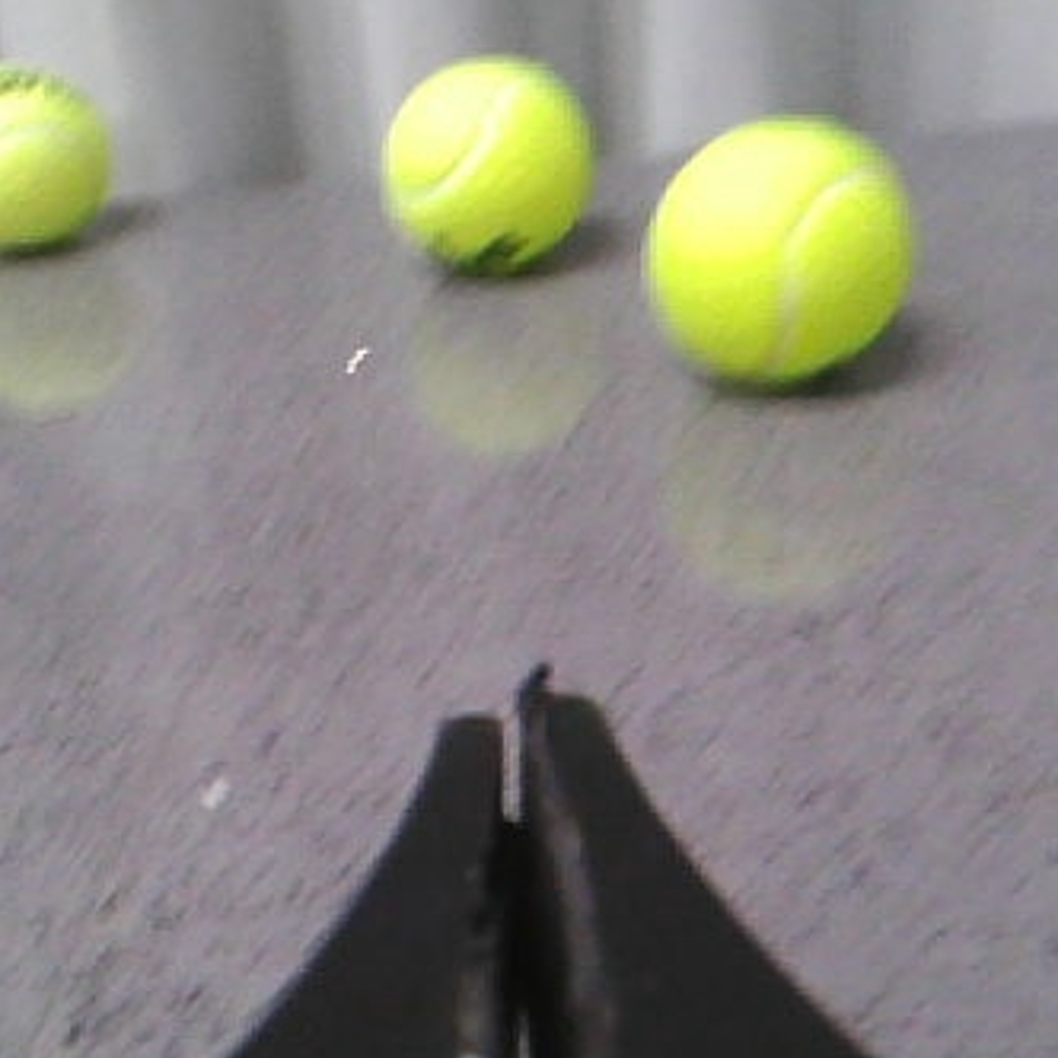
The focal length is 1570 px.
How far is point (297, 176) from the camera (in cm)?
69.7
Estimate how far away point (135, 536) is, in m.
0.375
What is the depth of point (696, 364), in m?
0.437
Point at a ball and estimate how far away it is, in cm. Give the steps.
Pixel: (485, 144)
Opposite edges: (487, 58), (487, 272)
Size in pixels = 272 - 58 = 214 px
True size ~ 6.9 cm
Distance from the camera = focal length * true size / size in pixels = 1570 * 6.9 / 214 = 50.6 cm
